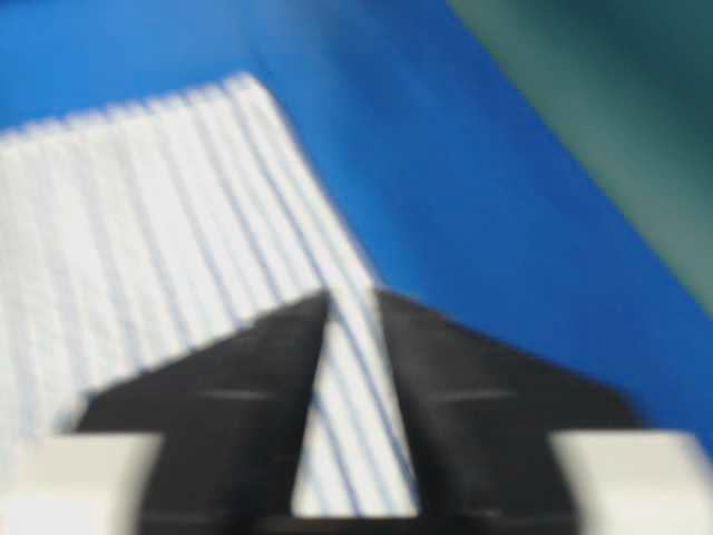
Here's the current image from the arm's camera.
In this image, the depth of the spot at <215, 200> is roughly 441mm.
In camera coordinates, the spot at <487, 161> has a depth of 464mm.
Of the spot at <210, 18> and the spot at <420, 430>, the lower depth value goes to the spot at <420, 430>.
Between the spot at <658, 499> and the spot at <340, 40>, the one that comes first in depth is the spot at <658, 499>.
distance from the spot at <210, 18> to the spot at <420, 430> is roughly 515mm
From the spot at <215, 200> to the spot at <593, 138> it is 244mm.
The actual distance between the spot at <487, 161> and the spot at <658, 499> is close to 403mm.
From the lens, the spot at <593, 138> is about 467mm away.
